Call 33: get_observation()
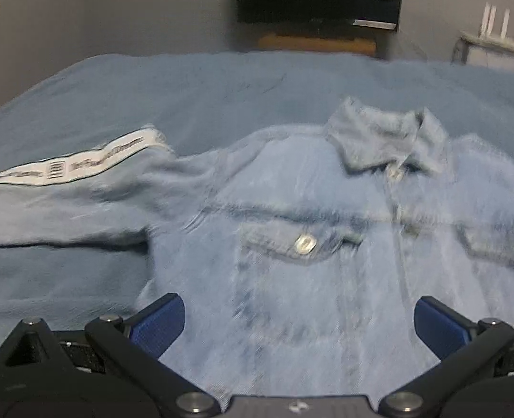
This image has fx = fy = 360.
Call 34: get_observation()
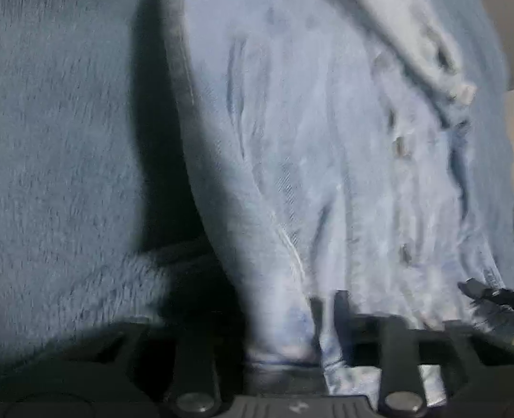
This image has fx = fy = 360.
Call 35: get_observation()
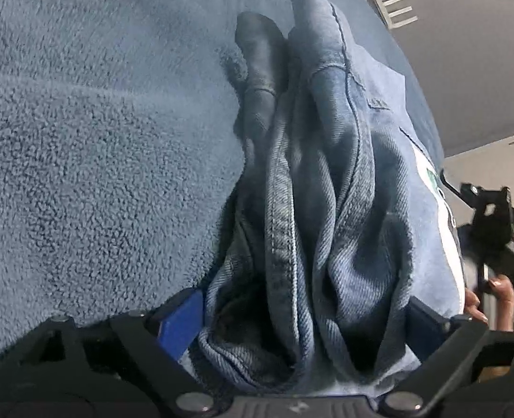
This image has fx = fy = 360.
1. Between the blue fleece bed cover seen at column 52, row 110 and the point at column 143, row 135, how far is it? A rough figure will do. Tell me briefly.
Looks like 0.04 meters.
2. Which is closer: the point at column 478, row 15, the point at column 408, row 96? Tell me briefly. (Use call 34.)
The point at column 408, row 96 is nearer the lens.
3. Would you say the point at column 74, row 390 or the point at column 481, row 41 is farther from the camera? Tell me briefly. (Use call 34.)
My answer is the point at column 481, row 41.
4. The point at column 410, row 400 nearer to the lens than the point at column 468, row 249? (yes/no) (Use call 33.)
yes
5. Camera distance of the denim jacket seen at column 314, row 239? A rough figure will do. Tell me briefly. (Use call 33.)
0.37 meters, roughly.
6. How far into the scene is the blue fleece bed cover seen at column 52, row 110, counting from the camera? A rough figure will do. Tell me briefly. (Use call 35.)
Maybe 0.10 meters.
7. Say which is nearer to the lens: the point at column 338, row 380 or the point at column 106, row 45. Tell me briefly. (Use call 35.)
The point at column 106, row 45 is in front.
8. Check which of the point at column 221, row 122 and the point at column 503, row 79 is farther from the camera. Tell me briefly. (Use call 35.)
Farther: the point at column 503, row 79
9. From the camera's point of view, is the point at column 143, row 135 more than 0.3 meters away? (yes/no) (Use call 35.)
no
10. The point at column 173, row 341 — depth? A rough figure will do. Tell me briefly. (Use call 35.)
I'd say 0.10 meters.
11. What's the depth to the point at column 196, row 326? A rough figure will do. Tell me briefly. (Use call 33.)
The point at column 196, row 326 sits about 0.28 meters away.
